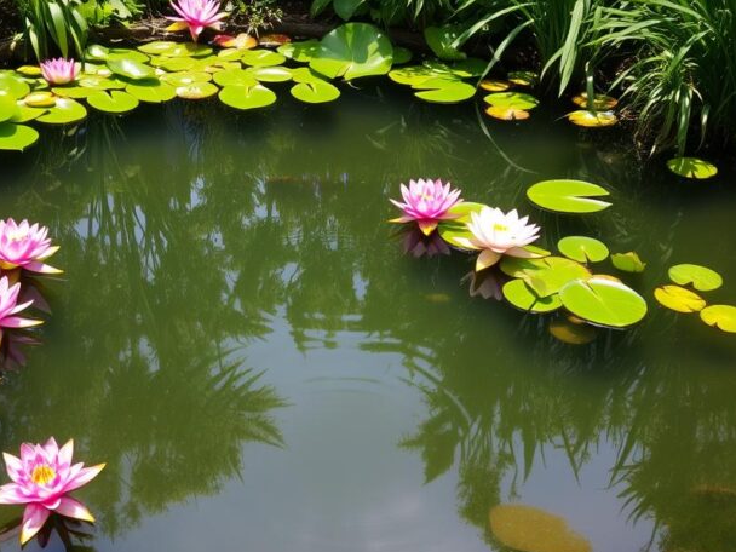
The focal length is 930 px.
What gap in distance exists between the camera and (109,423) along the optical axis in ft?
7.40

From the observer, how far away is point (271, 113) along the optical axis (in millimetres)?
3938

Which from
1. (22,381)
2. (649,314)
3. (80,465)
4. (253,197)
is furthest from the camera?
(253,197)

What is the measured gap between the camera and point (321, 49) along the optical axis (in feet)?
14.0

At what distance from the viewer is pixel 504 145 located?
12.3 ft

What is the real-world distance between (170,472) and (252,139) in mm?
1858

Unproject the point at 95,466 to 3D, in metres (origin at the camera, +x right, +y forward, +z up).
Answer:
(-0.62, 2.09, -0.44)

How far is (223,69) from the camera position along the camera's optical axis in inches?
162

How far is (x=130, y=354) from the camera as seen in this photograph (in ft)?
8.24

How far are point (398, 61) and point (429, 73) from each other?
0.58ft

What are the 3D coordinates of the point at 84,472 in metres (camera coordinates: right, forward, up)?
(-0.61, 1.95, -0.42)

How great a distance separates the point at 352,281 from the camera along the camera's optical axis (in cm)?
290

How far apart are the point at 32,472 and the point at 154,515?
0.97 feet

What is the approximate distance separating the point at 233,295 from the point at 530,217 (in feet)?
3.57

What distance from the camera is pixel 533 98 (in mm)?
4015

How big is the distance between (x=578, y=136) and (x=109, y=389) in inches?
89.1

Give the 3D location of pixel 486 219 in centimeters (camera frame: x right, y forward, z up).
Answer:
(36, 288, 17)

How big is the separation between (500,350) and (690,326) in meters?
0.57

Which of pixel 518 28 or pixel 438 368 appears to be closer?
pixel 438 368

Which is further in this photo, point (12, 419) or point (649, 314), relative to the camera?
point (649, 314)

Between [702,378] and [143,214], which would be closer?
[702,378]

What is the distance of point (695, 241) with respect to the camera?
10.4ft

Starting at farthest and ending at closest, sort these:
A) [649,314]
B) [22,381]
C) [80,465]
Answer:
[649,314] > [22,381] > [80,465]
